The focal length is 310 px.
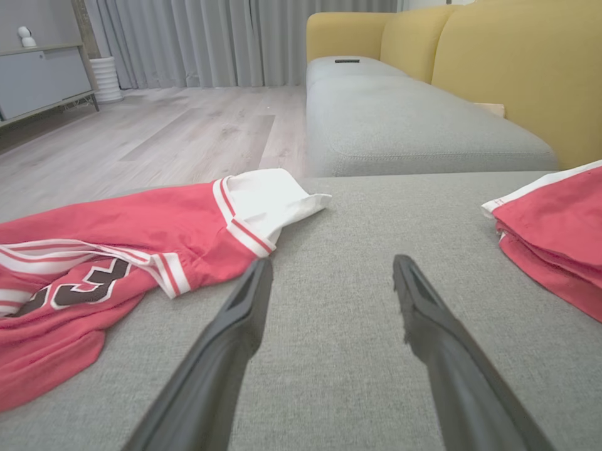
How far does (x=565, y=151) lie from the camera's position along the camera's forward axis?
680 millimetres

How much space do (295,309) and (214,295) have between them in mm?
69

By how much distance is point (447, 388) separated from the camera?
0.060 meters

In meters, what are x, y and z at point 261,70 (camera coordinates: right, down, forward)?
(-0.437, -1.765, 3.589)

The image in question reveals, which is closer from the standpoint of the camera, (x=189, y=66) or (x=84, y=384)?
(x=84, y=384)

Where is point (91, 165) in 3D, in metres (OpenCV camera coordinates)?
(-1.061, -0.306, 1.645)

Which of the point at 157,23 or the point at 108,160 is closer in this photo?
the point at 108,160

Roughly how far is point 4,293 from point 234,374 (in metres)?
0.250

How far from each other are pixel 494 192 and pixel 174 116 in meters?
2.562

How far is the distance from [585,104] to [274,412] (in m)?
0.889

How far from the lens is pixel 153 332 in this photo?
0.228 m

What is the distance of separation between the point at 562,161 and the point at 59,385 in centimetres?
97.5

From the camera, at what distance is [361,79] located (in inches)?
50.94

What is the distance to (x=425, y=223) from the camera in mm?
317

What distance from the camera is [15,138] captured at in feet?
6.951

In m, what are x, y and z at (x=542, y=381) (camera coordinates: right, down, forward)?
(0.153, 0.099, 0.171)

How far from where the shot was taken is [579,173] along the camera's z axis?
0.275 metres

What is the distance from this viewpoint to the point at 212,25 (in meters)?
3.364

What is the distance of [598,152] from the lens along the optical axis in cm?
60.1

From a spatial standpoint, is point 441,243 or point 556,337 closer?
point 556,337

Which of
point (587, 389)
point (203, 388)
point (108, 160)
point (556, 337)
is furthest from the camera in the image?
point (108, 160)

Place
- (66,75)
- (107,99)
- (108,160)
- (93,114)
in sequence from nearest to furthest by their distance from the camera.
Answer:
(108,160) → (66,75) → (93,114) → (107,99)

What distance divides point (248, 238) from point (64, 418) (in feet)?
0.543
